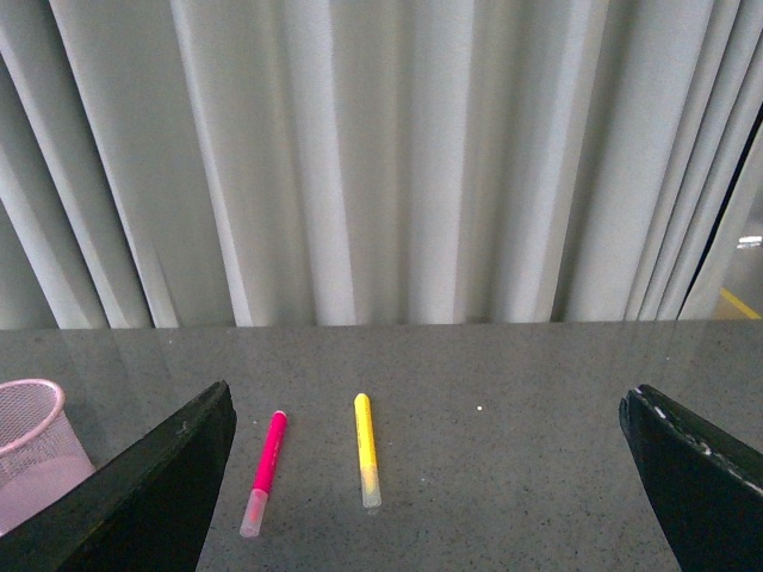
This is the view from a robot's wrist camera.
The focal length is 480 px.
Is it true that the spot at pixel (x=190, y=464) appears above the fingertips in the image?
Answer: No
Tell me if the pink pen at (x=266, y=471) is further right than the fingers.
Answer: No
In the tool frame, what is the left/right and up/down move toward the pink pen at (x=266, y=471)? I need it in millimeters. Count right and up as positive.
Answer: (-113, -284)
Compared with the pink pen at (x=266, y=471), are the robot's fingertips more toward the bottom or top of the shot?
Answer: Top
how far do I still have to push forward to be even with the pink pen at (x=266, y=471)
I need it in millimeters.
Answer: 212
